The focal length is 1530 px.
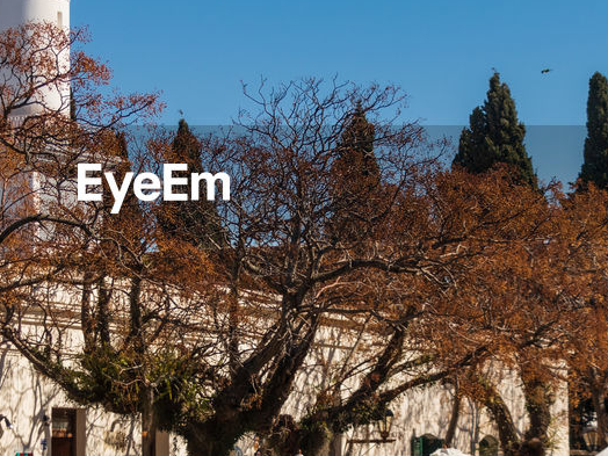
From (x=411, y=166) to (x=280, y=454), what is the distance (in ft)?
23.9

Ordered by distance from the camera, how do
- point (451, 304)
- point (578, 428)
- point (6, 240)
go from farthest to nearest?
point (578, 428) → point (451, 304) → point (6, 240)

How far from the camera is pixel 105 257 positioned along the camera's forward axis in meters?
18.6

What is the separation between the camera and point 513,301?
24599mm

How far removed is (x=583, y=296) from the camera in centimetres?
2952

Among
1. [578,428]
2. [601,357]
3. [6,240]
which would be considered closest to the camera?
[6,240]

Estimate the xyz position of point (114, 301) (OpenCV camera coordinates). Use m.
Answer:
(-2.70, 1.04, 21.77)

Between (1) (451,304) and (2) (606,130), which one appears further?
(2) (606,130)

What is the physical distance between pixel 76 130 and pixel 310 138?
6.03 meters

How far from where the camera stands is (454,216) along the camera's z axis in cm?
2257

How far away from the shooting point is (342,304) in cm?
2200

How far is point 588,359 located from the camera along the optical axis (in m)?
28.3

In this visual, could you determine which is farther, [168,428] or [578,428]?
[578,428]

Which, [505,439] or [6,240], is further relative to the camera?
[505,439]

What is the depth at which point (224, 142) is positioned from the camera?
74.3 feet

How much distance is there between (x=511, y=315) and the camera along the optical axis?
2432cm

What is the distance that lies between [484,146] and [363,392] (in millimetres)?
25283

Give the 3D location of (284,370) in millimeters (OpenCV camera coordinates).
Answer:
(-261, 1926, 20755)

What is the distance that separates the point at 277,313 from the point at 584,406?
1142 inches

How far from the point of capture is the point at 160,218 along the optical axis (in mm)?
21381

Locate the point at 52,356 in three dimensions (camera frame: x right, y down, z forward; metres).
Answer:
(-3.60, 1.84, 21.90)

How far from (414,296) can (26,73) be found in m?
7.59

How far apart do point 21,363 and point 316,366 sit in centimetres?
798
